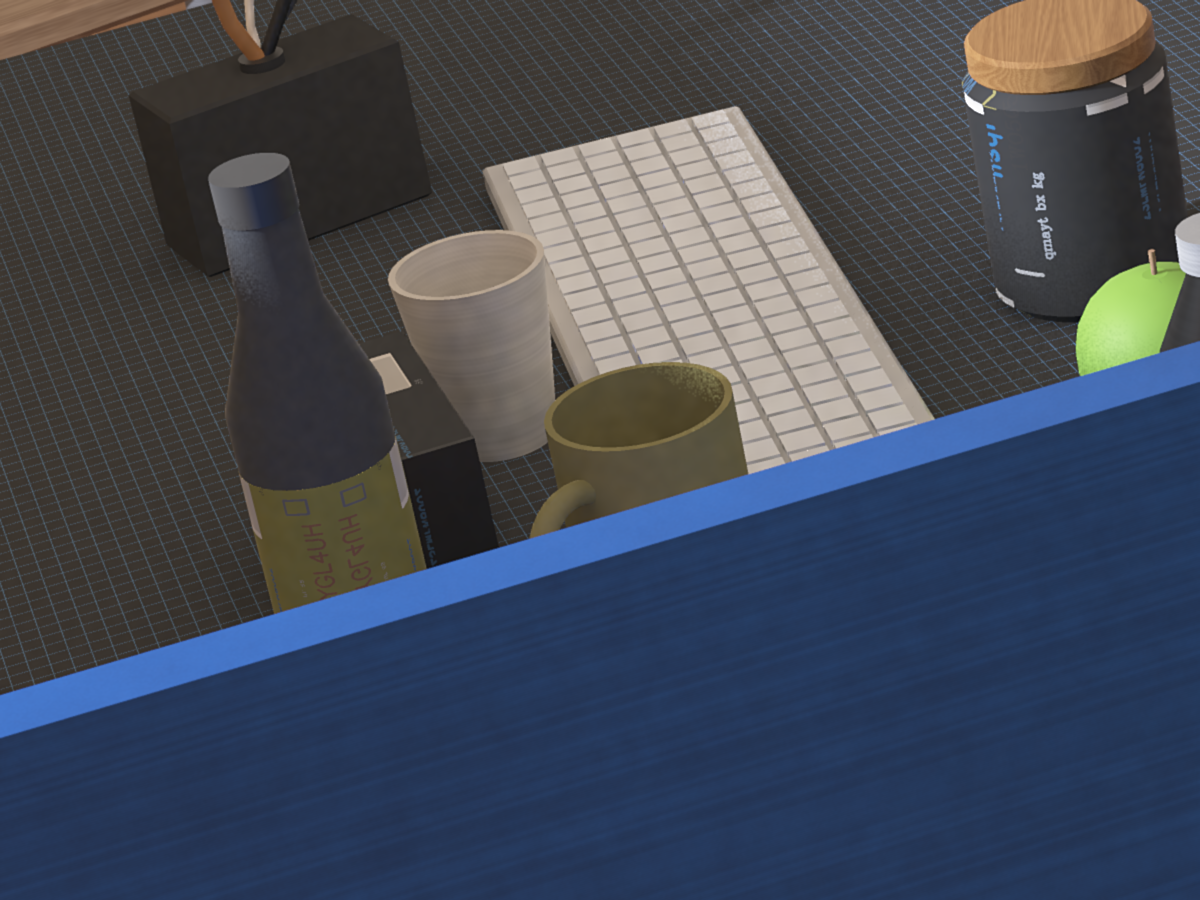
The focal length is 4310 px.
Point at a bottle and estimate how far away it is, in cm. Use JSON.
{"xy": [305, 407], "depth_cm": 157.2}
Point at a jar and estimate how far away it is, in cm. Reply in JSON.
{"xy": [1071, 149], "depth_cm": 181.0}
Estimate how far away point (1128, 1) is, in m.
1.842
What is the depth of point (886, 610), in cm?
101.4
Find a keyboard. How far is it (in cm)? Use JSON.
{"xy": [706, 281], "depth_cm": 192.2}
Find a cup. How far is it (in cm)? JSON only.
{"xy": [483, 333], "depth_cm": 180.4}
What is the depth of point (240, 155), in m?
2.060
